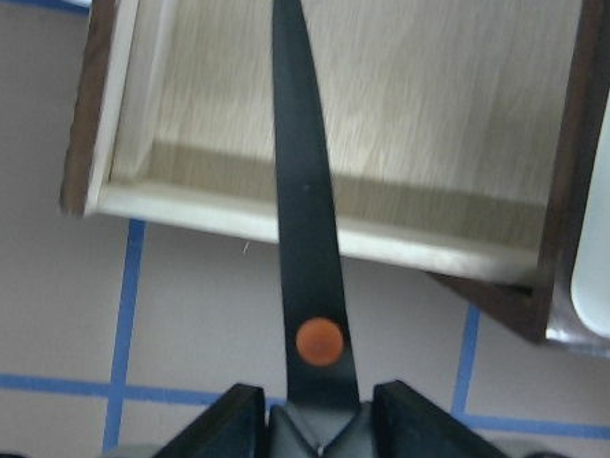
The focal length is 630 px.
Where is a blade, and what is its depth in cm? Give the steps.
Pixel: (311, 284)
Edges: (274, 4), (325, 412)
Size in the image = √((325 − 274)² + (412 − 4)²) = 411 px
Real size ≈ 9.9 cm
Distance from the camera = focal length × real size ÷ size in the image = 630 × 9.9 ÷ 411 = 15.2 cm
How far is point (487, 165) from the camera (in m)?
0.304
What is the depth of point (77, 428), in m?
0.412
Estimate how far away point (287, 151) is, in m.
0.155
